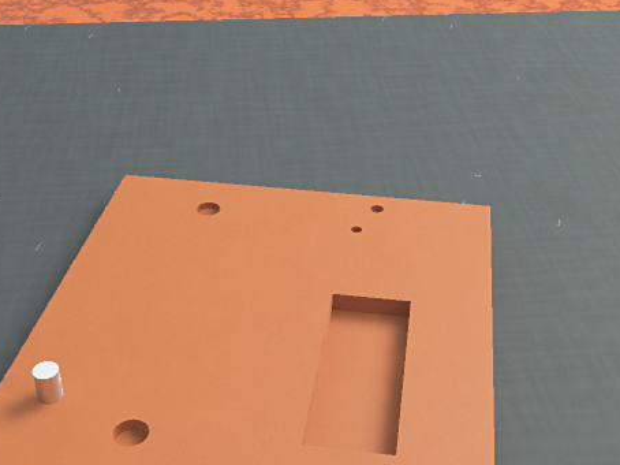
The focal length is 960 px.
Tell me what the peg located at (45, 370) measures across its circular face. About 8mm
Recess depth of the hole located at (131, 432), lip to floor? About 4mm
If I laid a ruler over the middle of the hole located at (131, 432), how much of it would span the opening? About 12mm
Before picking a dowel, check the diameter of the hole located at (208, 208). About 10mm
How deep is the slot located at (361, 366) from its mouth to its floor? About 8mm
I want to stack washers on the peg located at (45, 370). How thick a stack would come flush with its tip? About 11mm
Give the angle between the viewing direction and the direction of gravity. About 56 deg
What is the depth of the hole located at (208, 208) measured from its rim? About 3mm
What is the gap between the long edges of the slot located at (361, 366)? About 30mm
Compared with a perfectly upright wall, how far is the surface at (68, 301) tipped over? About 90 deg
